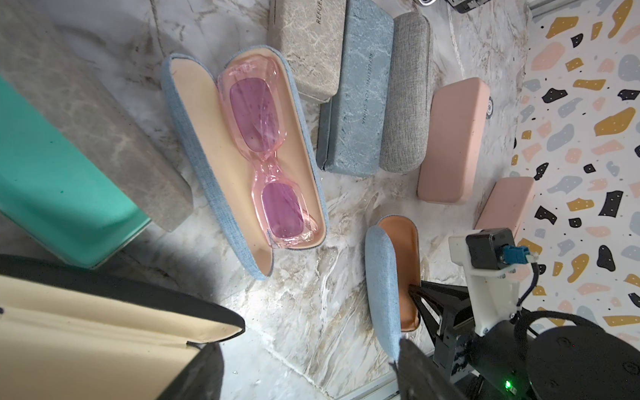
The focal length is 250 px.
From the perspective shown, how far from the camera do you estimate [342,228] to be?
1.002 ft

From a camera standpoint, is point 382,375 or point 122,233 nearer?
point 122,233

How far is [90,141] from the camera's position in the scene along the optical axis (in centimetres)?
10.1

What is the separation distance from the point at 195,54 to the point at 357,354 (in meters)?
0.37

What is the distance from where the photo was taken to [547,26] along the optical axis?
0.66 m

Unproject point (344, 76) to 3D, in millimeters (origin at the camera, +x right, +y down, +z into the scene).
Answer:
(23, -110, 248)

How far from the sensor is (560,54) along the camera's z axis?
0.64m

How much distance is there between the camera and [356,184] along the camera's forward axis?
1.035 ft

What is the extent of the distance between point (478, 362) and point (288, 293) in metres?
0.20

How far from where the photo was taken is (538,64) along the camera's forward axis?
0.67 m

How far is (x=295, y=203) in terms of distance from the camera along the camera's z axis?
0.682 ft

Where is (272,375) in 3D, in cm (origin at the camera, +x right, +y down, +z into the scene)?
(-5.0, 17.4, 25.9)

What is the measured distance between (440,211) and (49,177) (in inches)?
18.89

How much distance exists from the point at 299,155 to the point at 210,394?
0.15 meters

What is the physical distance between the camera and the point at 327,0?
22.9 centimetres

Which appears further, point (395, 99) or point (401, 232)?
point (401, 232)

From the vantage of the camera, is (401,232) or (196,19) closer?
(196,19)

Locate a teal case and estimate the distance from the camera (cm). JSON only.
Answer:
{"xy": [31, 150], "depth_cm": 14.3}
